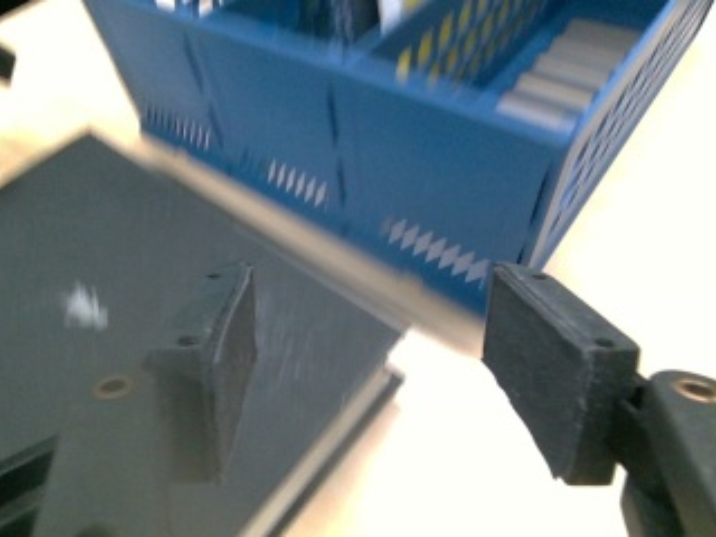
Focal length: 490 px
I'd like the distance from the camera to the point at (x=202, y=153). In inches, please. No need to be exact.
Depth: 11 inches.

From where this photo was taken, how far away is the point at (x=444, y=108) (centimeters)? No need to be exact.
The point at (x=444, y=108) sits about 15 centimeters away.

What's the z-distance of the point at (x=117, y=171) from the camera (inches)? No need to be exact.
9 inches, roughly.

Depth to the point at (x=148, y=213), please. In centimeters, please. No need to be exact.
21 centimeters from the camera.

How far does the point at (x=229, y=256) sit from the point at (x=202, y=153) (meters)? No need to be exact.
Roughly 0.11 meters in a straight line.

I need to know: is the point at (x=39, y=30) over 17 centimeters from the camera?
yes

